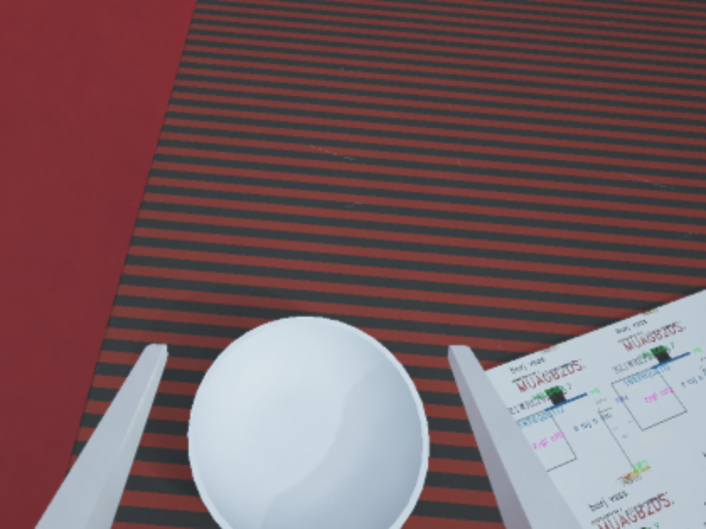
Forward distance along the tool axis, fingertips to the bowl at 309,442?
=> 7.6 cm
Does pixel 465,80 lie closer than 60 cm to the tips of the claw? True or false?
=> true
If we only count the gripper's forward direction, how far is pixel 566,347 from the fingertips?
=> 13.1 cm
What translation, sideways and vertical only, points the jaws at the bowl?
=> right: 0.3 cm; down: 11.9 cm
